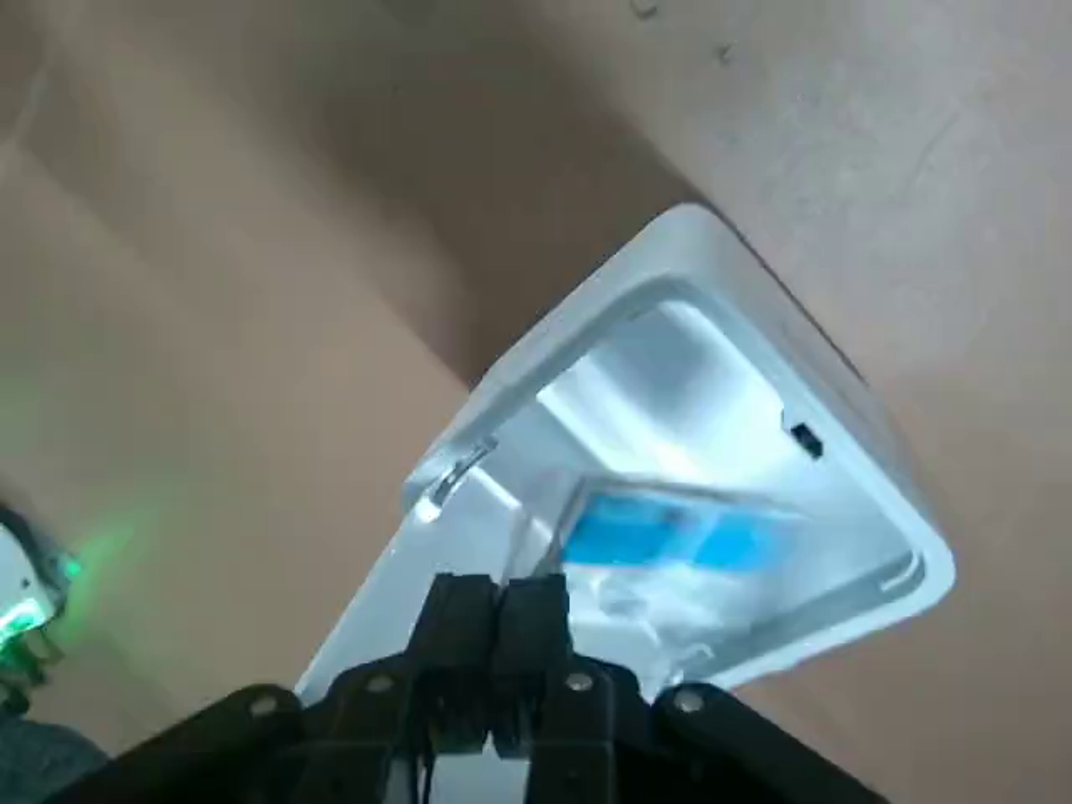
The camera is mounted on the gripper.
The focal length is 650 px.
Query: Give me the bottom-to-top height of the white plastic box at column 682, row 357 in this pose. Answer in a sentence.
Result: As it sits, the white plastic box at column 682, row 357 is 18.2 centimeters tall.
